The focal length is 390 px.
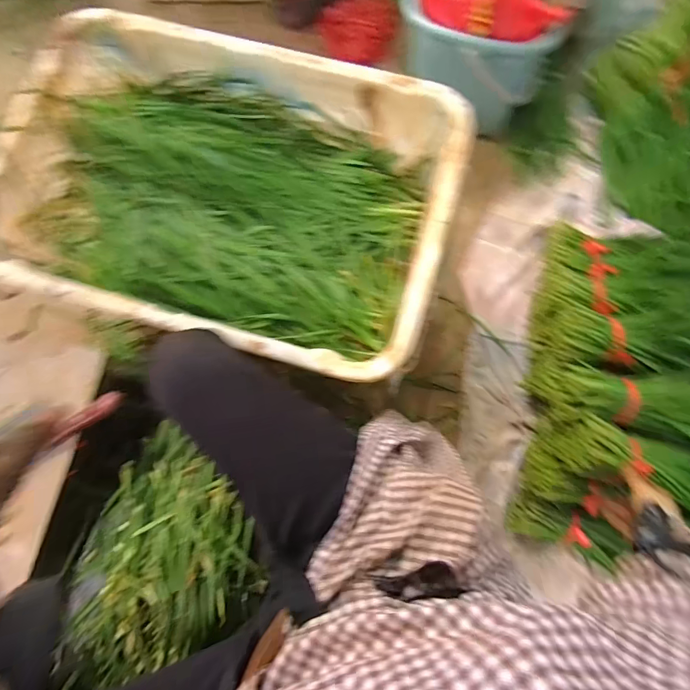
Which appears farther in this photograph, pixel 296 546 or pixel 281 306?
pixel 281 306

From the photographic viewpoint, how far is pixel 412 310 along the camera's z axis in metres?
0.53

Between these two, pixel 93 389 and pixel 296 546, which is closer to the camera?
pixel 296 546

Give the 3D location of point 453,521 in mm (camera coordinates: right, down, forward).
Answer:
(105, 171, 359)

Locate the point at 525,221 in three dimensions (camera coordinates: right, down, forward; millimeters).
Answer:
(437, -292, 945)

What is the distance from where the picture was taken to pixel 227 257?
0.69 metres

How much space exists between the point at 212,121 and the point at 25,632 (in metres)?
0.76

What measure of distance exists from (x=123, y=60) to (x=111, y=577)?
0.85 metres

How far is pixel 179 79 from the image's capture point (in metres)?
0.72

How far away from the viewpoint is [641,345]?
679mm

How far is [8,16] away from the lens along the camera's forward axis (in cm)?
117.9

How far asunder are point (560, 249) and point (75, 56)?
3.045 feet

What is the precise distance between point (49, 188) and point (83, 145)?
0.10 m

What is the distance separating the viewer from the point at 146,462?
63.9cm

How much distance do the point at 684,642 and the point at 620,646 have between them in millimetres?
51

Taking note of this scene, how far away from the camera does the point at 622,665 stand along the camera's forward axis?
0.631 ft

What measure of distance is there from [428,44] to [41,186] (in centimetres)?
74.8

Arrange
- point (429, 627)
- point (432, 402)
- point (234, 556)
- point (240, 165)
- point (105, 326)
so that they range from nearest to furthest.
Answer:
point (429, 627)
point (234, 556)
point (240, 165)
point (432, 402)
point (105, 326)

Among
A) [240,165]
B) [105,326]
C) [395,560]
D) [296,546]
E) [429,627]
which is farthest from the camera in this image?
[105,326]

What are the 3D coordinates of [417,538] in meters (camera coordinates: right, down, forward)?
(0.069, 0.183, 0.350)

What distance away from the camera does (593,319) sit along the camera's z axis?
0.68 m

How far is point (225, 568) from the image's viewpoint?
513 mm
